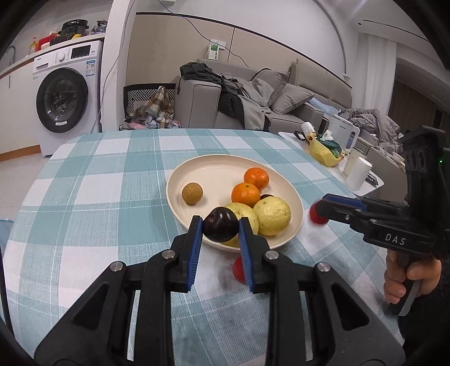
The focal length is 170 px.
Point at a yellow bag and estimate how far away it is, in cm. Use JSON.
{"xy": [323, 151], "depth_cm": 76.9}
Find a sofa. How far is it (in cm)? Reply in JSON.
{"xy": [287, 120], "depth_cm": 166.9}
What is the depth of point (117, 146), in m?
0.387
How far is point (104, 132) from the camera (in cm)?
44.6
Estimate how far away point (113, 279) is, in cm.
5.5
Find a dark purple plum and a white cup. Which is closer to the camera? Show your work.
Dark purple plum: at (221, 228), depth ≈ 12.4 cm
White cup: at (359, 173), depth ≈ 61.0 cm
Comparison: 12.4 < 61.0
Closer: dark purple plum
